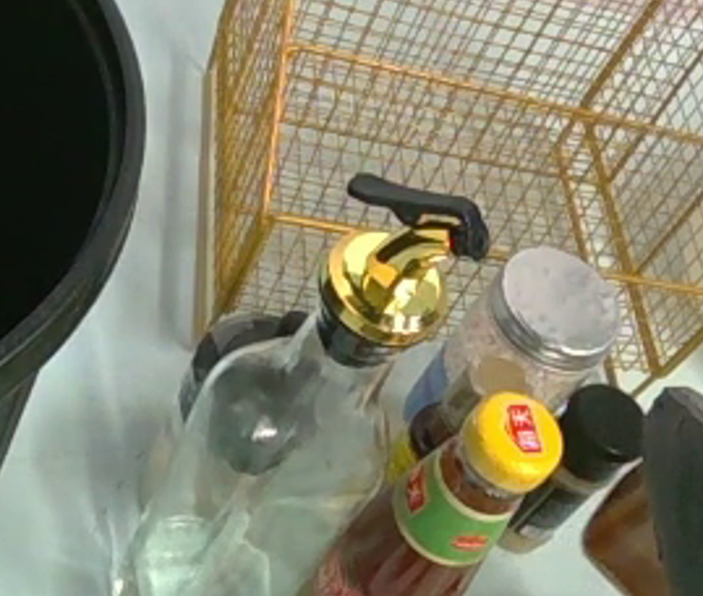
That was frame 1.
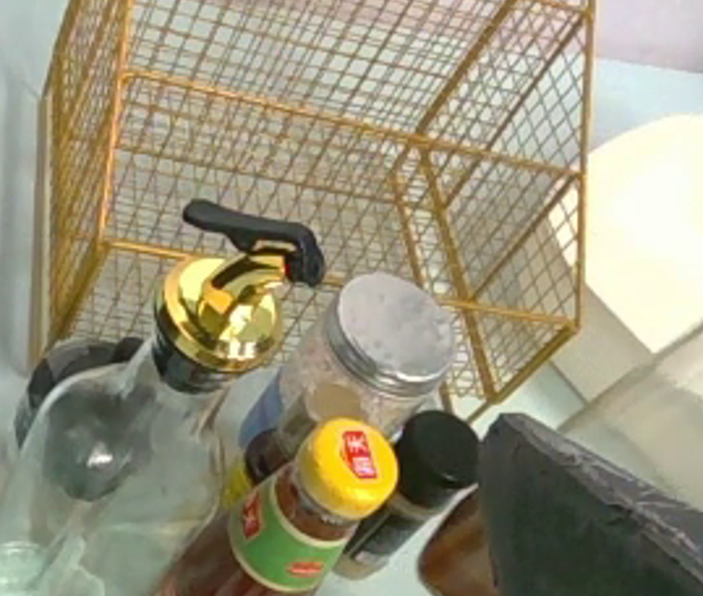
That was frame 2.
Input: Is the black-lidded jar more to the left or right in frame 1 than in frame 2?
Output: right
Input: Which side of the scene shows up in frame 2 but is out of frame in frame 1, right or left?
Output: right
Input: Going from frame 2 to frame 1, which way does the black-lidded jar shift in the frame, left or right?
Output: right
